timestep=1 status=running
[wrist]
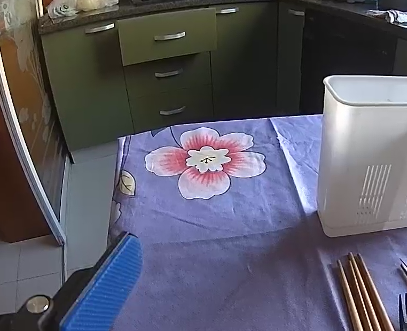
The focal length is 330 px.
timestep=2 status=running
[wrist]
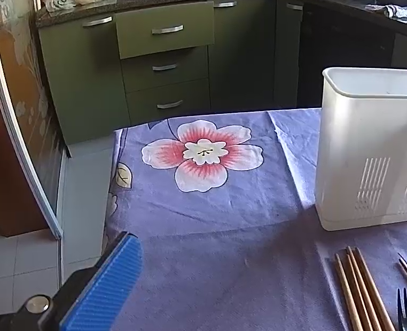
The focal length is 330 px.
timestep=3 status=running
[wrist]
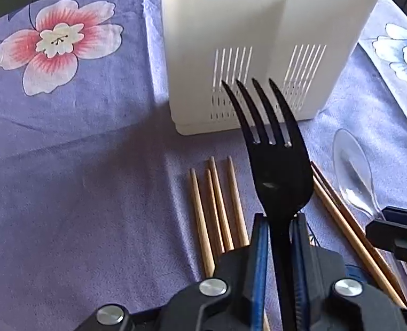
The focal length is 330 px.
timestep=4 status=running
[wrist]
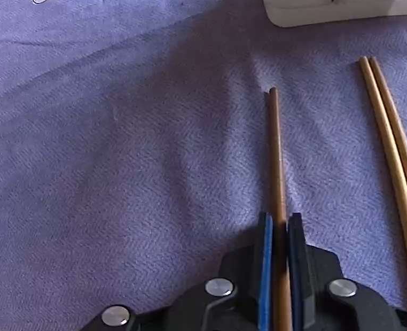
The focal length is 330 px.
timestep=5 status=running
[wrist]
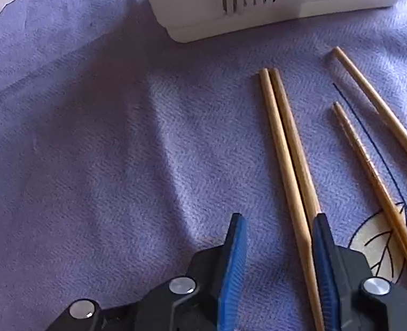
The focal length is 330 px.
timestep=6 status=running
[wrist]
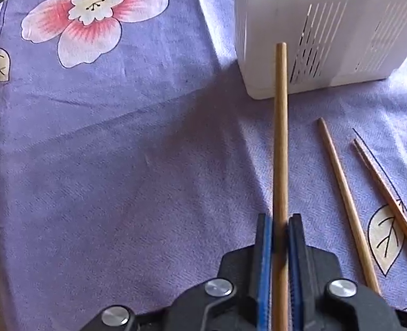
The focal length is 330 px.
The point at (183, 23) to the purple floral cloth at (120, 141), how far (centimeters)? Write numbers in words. twelve centimetres
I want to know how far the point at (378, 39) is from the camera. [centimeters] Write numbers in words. nineteen centimetres
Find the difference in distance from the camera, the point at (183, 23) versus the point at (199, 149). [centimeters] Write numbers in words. five centimetres
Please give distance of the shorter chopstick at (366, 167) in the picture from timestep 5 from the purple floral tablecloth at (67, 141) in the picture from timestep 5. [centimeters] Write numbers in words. fourteen centimetres
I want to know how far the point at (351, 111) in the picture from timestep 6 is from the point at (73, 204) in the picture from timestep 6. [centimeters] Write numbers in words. twenty-two centimetres
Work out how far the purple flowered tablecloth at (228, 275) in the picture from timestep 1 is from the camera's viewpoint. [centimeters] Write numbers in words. thirty centimetres
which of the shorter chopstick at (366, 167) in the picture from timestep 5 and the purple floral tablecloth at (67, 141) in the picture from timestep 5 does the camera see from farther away the purple floral tablecloth
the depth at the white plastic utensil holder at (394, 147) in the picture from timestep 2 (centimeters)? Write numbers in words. twenty-five centimetres
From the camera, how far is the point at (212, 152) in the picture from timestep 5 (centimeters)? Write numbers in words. fourteen centimetres
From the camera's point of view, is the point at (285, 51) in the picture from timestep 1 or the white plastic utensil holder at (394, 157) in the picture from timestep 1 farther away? the point at (285, 51) in the picture from timestep 1
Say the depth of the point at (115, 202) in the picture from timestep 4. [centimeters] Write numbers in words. fourteen centimetres
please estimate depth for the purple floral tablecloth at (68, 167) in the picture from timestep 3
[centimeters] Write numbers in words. twenty-six centimetres
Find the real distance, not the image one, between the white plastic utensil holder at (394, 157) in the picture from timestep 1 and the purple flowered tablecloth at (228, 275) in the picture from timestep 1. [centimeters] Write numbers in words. nineteen centimetres
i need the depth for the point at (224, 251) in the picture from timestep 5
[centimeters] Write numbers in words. ten centimetres
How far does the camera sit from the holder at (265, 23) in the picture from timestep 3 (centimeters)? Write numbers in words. eighteen centimetres
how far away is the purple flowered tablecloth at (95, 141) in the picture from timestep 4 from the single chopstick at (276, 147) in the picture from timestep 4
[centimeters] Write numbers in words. nine centimetres
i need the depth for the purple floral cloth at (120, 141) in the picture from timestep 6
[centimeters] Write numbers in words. twenty-four centimetres
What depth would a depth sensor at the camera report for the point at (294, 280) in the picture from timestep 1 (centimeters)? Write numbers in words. twenty-nine centimetres
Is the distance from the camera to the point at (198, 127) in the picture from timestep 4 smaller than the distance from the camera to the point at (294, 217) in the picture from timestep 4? nope
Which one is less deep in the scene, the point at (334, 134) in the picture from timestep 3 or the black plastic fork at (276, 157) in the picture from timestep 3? the black plastic fork at (276, 157) in the picture from timestep 3
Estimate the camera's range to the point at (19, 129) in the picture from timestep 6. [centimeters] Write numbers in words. twenty-five centimetres
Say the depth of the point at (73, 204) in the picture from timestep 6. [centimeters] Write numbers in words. twenty-two centimetres
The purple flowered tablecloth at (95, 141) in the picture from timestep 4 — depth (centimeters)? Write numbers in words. fifteen centimetres
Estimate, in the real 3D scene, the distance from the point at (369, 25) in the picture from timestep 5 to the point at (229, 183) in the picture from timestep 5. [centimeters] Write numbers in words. eleven centimetres
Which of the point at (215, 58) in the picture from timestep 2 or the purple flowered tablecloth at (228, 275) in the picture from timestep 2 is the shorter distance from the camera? the purple flowered tablecloth at (228, 275) in the picture from timestep 2
